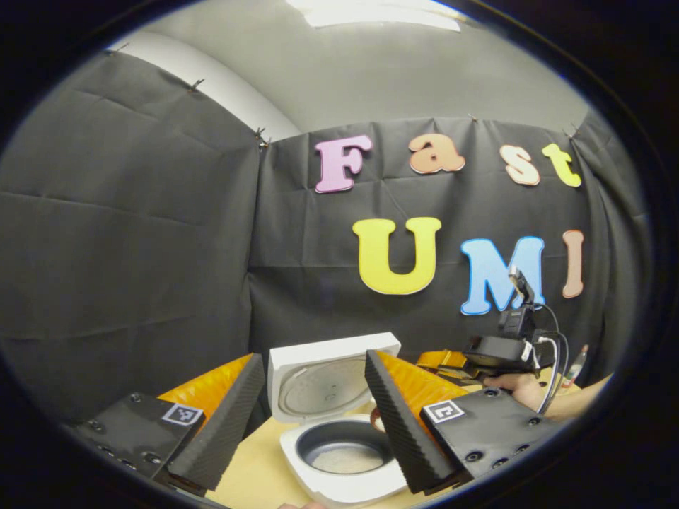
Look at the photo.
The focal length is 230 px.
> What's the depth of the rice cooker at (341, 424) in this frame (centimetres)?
Approximately 41.8 centimeters
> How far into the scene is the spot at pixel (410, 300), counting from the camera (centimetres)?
Approximately 84.0 centimeters
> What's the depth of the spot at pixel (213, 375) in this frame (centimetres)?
Approximately 10.0 centimeters
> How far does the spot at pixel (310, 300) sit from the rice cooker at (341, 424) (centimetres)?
Approximately 61.6 centimeters
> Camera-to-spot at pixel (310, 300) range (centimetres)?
Approximately 95.7 centimeters
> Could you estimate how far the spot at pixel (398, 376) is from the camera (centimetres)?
Approximately 11.3 centimeters
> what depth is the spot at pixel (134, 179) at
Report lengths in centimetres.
Approximately 46.7 centimeters
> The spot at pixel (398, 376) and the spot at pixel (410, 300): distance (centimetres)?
Approximately 77.6 centimeters
